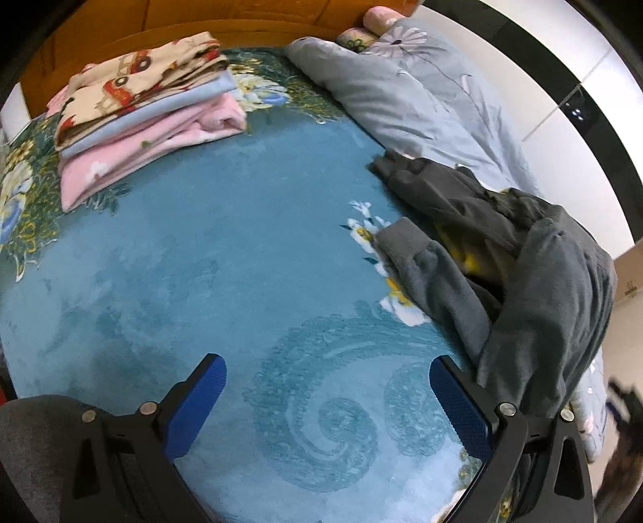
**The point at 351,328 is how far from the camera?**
24.5 centimetres

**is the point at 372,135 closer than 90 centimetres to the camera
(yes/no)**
yes

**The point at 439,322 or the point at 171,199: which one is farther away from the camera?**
the point at 439,322

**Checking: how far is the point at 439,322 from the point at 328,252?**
16.9 centimetres

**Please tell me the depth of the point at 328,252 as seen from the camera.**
27.4 centimetres

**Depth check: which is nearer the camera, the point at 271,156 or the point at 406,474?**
the point at 406,474

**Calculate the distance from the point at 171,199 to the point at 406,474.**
40.1 centimetres

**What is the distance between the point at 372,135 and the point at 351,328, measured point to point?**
39.7 centimetres

